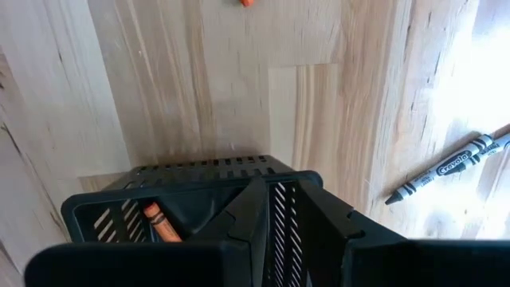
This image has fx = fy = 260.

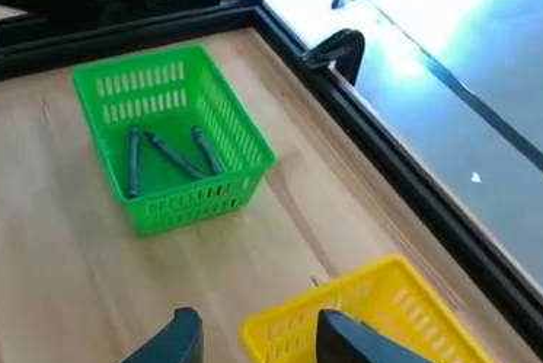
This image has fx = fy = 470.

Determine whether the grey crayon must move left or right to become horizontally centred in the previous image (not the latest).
left
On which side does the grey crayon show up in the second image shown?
left
